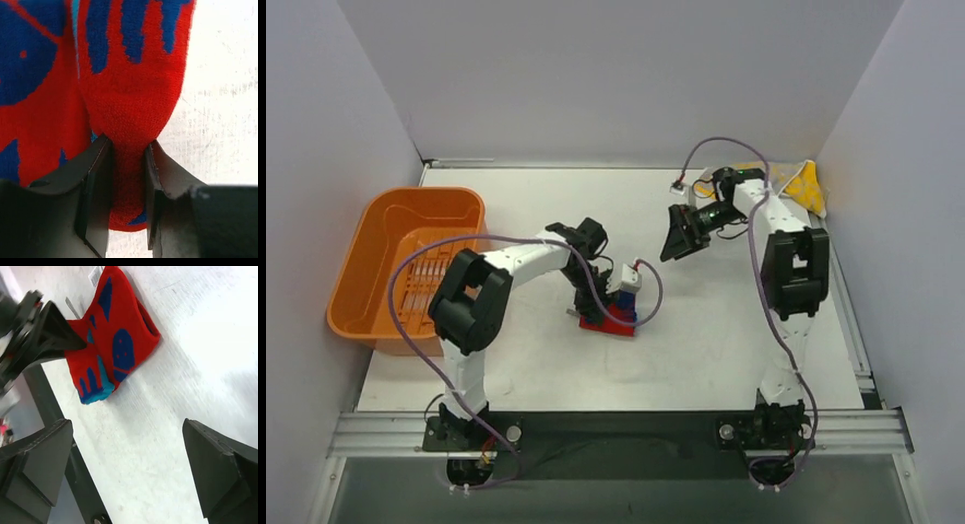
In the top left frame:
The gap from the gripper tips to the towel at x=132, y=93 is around 4.0 centimetres.
